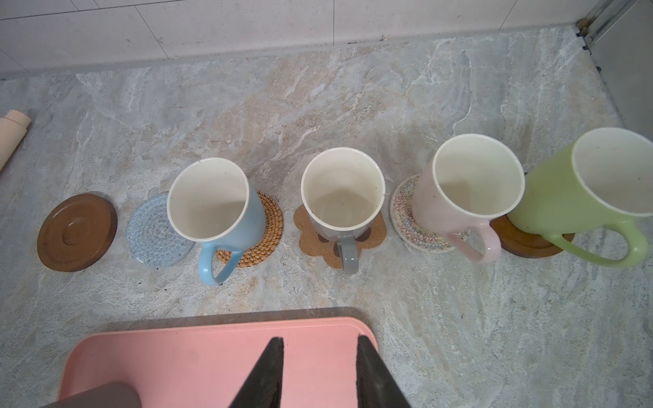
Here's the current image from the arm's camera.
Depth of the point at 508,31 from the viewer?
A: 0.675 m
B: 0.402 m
B: 0.402 m
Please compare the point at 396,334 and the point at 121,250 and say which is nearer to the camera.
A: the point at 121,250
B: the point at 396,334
B: the point at 396,334
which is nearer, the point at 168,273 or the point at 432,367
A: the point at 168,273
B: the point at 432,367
B: the point at 432,367
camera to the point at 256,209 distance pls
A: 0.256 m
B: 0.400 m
A: 0.256 m
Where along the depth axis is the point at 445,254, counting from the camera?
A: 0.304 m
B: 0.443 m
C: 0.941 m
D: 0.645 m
A: 0.304 m
